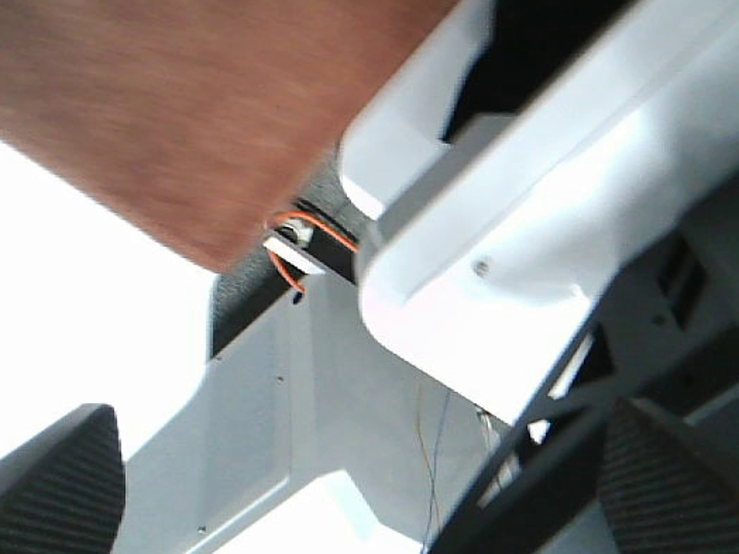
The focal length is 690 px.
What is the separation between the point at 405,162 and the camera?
2.023ft

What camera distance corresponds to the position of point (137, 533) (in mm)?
902

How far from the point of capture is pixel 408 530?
0.763m

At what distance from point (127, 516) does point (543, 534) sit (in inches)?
30.53

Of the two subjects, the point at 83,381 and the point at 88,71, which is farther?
the point at 83,381

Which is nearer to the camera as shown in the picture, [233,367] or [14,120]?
[14,120]

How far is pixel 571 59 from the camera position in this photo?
1.285 ft

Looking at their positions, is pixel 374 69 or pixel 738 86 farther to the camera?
pixel 738 86

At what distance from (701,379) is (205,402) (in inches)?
30.38

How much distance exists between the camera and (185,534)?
0.830 metres

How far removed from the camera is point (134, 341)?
215mm

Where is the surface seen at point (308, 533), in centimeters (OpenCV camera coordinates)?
(-6.7, 28.1, 76.9)

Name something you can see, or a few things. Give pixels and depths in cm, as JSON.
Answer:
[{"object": "towel", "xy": [185, 88], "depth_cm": 16.7}]

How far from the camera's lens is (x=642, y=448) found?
108mm

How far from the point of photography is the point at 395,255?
44.2cm

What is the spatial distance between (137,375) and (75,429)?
12.6 cm

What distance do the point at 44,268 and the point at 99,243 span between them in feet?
0.059

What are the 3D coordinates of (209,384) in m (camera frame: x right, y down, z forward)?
(-0.227, 0.152, 0.988)
